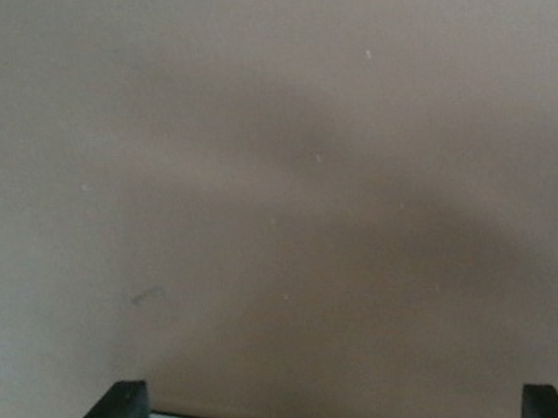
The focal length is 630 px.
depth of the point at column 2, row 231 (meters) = 0.353
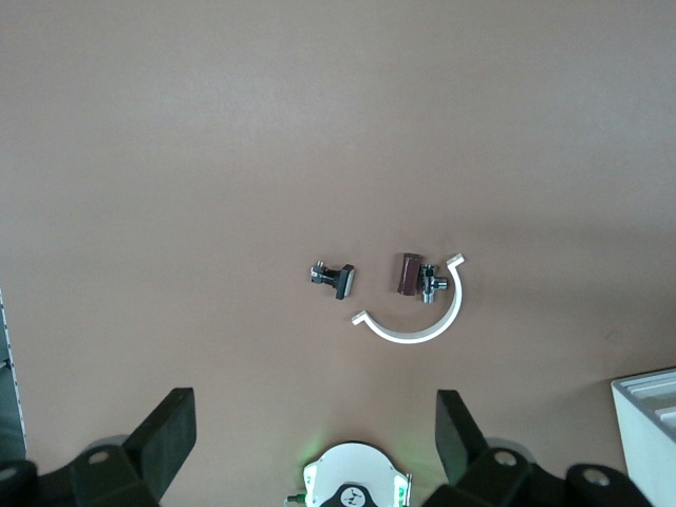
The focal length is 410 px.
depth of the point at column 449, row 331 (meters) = 0.661
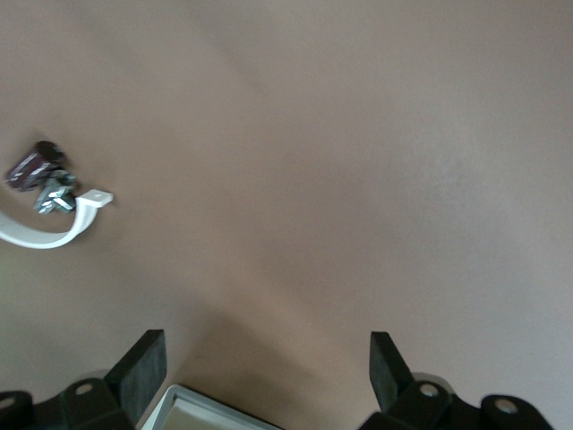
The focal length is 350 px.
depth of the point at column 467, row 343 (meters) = 0.446
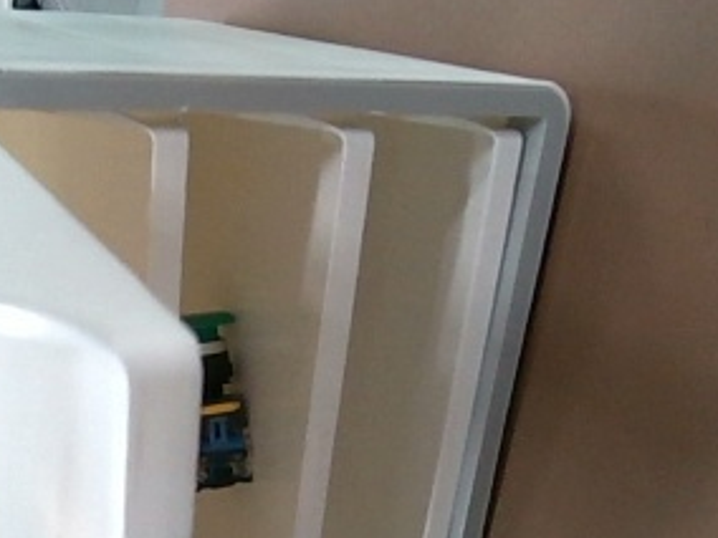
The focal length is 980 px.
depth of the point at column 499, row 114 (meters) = 0.375
